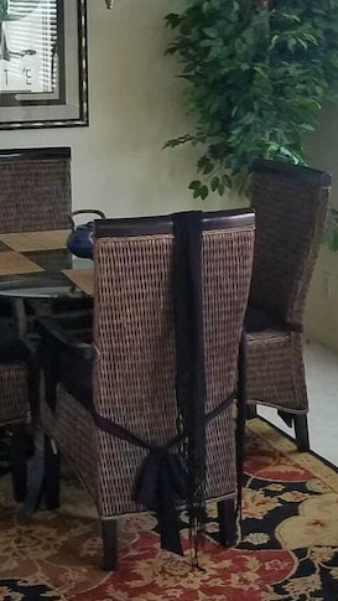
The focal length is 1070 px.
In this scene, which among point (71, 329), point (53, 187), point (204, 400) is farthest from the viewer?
point (53, 187)

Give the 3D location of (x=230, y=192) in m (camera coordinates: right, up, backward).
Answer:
(0.29, 0.51, -5.05)

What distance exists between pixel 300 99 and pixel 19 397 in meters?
1.75

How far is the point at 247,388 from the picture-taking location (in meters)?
3.40

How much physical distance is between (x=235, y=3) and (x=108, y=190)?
1.05 m

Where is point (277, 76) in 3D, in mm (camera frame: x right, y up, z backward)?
(444, 915, -4305)

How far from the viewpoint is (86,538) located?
3200 millimetres

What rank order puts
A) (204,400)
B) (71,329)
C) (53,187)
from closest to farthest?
(204,400) < (71,329) < (53,187)

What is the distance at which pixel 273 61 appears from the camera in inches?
171

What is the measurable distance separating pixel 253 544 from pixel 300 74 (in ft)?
6.54

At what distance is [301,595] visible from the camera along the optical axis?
2844 mm

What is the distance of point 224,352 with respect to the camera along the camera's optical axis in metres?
2.89

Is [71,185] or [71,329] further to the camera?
[71,185]

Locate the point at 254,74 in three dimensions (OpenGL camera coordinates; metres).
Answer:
(0.35, 0.92, -4.31)

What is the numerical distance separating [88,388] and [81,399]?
0.05m

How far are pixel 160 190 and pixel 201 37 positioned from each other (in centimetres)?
79

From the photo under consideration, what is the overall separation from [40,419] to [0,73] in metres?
1.80

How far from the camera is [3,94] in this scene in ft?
15.0

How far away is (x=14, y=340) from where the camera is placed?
3468mm

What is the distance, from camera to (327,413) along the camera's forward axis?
419 cm

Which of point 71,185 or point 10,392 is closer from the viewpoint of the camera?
point 10,392

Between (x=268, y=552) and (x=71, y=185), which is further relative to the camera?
(x=71, y=185)

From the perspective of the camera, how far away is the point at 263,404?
3659 millimetres
